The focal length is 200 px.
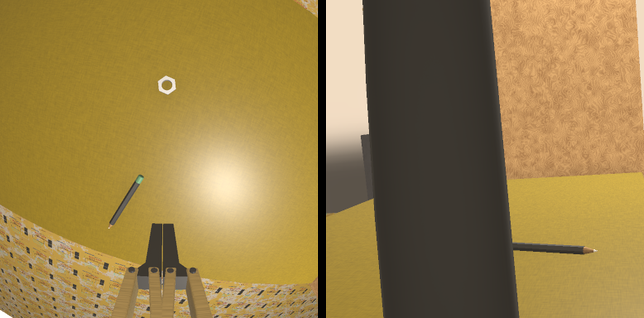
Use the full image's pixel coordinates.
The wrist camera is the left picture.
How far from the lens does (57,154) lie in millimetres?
335

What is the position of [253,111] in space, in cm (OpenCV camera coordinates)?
(16.0, -8.0, 29.8)

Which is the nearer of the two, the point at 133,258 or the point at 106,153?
the point at 106,153

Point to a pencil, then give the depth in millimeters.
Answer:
[125,200], 342 millimeters

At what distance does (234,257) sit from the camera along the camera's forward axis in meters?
0.39

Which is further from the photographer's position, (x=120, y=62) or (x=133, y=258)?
(x=133, y=258)

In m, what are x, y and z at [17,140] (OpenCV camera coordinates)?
(-0.293, -0.039, 0.331)

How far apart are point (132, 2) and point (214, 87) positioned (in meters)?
0.20

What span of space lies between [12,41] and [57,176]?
302 mm

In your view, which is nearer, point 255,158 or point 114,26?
point 114,26

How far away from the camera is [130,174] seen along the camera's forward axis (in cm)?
33.9

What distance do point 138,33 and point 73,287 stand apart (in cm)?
229.6

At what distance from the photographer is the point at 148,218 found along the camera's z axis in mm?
363

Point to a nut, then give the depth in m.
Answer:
[164,80], 0.280 m

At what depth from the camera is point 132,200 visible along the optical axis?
353mm

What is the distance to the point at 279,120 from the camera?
0.30 metres

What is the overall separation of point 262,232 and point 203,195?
0.17 m

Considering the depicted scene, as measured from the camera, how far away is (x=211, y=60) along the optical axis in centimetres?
27.9

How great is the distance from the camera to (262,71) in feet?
0.91
